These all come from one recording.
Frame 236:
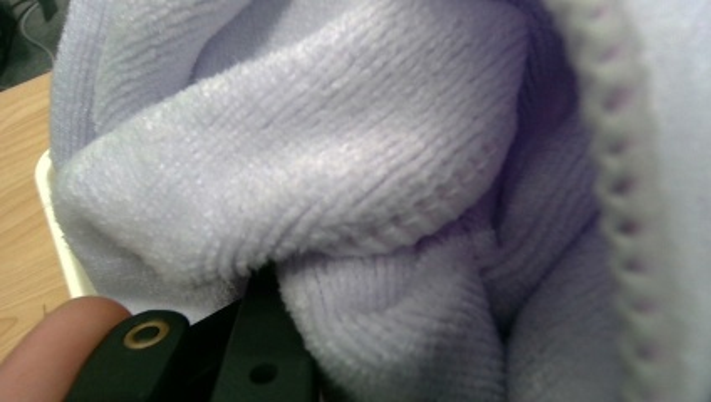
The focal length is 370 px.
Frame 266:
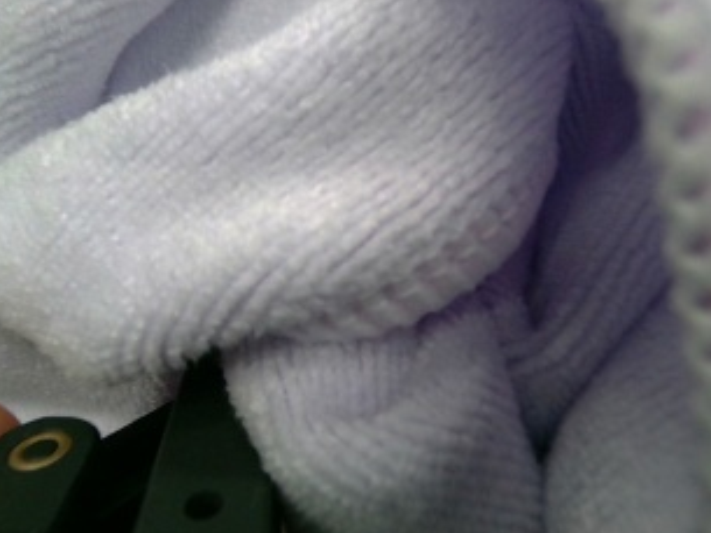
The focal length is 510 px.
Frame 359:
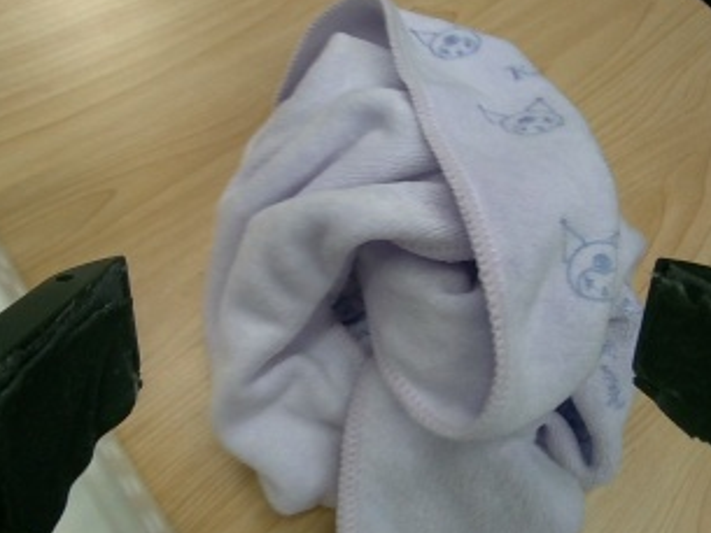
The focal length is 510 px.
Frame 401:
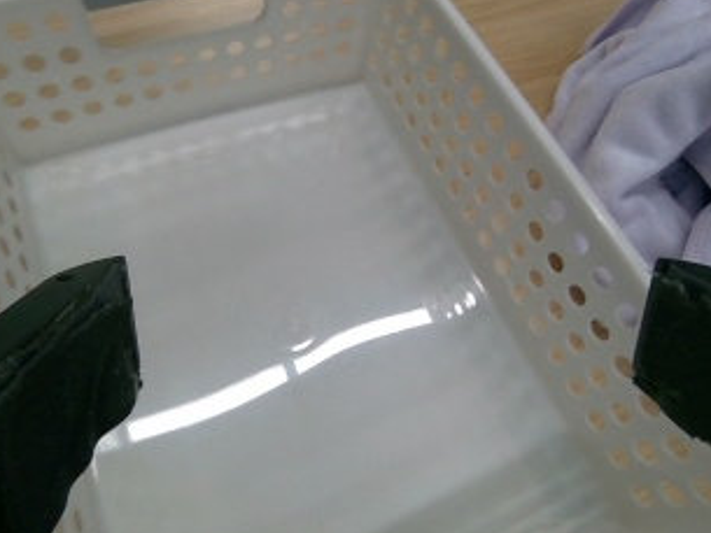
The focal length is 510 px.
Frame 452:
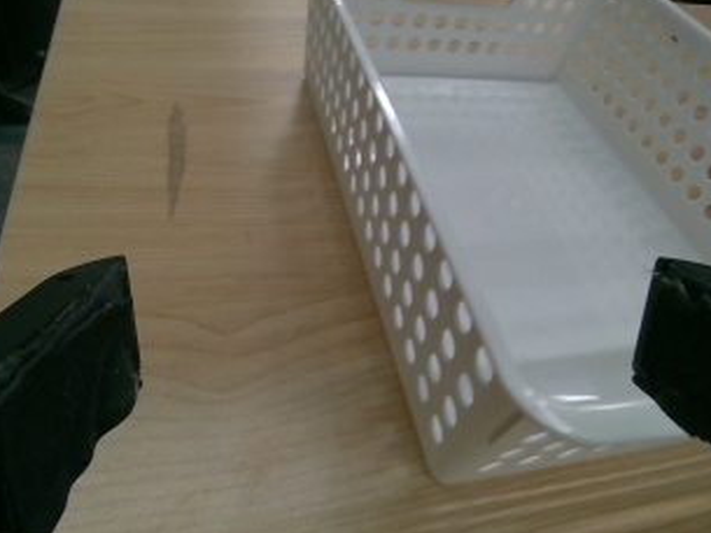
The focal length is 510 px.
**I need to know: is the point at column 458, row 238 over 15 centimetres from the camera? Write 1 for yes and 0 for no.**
1

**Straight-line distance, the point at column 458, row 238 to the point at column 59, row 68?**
~25.2 centimetres

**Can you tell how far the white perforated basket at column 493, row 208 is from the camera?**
~27.9 centimetres

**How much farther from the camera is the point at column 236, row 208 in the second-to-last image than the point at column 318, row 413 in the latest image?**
6.2 centimetres

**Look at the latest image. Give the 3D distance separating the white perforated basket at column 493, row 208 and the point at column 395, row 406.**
~13.2 centimetres

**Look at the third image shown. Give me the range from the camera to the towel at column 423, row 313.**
~15.5 centimetres

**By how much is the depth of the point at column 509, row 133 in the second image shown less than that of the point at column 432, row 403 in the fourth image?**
15.9 centimetres

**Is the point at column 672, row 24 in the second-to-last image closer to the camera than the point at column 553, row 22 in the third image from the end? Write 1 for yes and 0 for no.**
1

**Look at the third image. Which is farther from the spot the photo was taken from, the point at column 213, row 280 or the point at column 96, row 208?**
the point at column 96, row 208

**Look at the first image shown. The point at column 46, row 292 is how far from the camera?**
~26.2 centimetres

